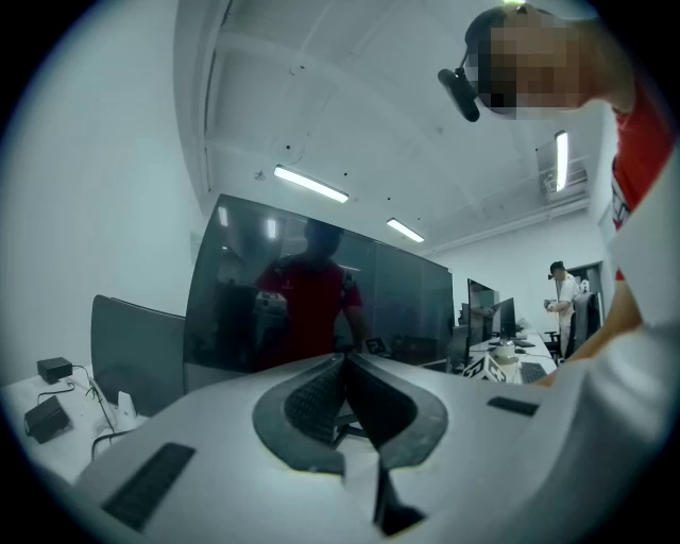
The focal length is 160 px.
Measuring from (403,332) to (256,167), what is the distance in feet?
11.095

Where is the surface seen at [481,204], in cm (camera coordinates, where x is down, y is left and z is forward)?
(-146.5, -303.4, 266.5)

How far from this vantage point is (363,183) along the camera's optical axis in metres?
2.809

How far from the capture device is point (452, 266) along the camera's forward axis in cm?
355.8

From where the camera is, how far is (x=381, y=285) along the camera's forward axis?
362 millimetres

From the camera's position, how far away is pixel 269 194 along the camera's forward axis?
304.8 centimetres

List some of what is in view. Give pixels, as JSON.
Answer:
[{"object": "monitor", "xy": [308, 302]}]

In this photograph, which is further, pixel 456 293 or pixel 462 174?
pixel 456 293

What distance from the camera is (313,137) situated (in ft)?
6.569

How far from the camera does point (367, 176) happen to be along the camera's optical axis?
2.670 m

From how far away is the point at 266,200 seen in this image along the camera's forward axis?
3.171 m

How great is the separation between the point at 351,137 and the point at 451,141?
1.526m

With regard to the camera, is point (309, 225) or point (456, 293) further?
point (456, 293)

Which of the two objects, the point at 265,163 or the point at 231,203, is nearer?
the point at 231,203

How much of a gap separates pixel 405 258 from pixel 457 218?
4.084 m

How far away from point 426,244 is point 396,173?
2.519 m

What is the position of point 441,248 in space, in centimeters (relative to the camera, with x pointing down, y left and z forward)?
(-63.2, -263.5, 381.8)

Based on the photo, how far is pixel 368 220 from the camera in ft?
12.388
